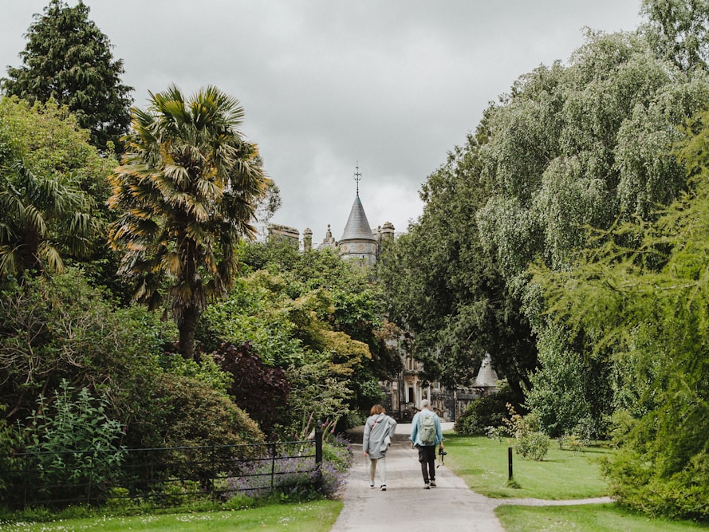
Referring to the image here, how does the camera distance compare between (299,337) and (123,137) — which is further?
(299,337)

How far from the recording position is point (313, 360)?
74.6 ft

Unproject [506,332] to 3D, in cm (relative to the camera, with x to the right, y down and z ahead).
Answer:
(693, 306, 3000)

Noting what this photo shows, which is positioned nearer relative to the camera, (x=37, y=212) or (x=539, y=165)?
(x=37, y=212)

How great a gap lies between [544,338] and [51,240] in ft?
51.5

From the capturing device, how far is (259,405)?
18245mm

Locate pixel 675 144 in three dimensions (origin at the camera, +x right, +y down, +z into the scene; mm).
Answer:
(6229, -2349, 12723)

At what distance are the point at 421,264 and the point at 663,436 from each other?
75.3 ft

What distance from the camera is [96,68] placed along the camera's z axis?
3282cm

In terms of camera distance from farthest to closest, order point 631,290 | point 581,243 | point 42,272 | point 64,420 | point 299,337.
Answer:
1. point 299,337
2. point 581,243
3. point 42,272
4. point 64,420
5. point 631,290

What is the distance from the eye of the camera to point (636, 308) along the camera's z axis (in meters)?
10.3

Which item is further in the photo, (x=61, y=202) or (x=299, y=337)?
(x=299, y=337)

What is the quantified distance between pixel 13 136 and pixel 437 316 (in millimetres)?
21174

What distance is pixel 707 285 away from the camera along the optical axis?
922 centimetres

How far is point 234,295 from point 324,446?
8.25 metres

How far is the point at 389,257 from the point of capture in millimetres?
37160

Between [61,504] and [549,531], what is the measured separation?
8269 mm

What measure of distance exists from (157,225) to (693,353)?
12521 mm

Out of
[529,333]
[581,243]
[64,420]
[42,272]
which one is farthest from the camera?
[529,333]

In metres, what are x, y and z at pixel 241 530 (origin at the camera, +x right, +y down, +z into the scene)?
(-1.68, 3.93, 9.75)

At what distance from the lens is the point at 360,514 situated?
11.0 m

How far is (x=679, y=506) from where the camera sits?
34.7 feet

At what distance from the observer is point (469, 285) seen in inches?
1204
